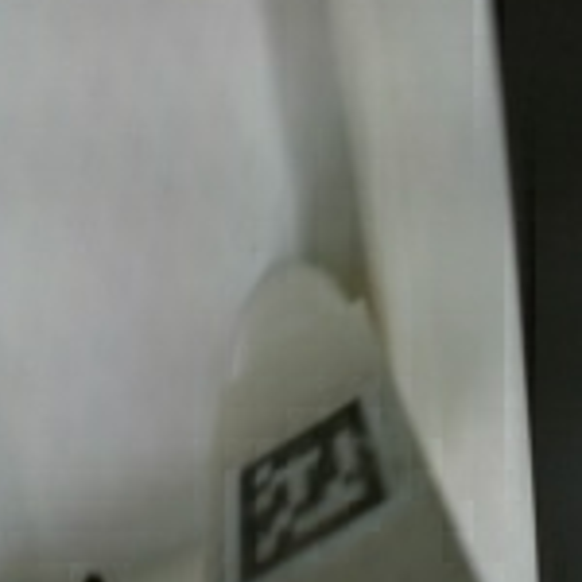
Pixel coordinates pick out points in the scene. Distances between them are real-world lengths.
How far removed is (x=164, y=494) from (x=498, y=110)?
9.1 cm

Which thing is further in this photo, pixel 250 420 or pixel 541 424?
pixel 541 424

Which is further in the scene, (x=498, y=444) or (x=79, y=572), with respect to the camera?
(x=79, y=572)

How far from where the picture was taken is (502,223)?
11.9 centimetres

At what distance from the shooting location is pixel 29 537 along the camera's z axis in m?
0.149

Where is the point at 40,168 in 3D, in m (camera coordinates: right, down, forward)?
(-0.055, -0.015, 0.138)

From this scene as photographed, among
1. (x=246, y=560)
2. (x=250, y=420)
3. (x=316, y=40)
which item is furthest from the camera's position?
(x=316, y=40)

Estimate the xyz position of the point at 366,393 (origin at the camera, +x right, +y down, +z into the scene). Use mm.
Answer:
(12, 9, 99)

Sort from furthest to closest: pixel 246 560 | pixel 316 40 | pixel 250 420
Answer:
pixel 316 40, pixel 250 420, pixel 246 560

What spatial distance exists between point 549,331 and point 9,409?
13.1 cm

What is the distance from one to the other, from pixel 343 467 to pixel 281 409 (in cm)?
2.0

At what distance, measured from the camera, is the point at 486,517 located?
0.127 m

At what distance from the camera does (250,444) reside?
101mm

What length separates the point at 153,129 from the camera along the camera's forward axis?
0.138 m

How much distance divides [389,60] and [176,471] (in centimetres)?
7.6

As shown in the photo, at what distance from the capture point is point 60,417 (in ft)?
0.479

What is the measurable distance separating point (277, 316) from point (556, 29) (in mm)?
77

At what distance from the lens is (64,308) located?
14.3 centimetres

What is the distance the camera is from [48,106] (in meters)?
0.137

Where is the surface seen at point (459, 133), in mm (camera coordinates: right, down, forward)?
(32, -17, 116)

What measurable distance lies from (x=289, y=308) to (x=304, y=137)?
2.4 centimetres

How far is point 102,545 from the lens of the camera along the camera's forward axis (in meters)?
0.151
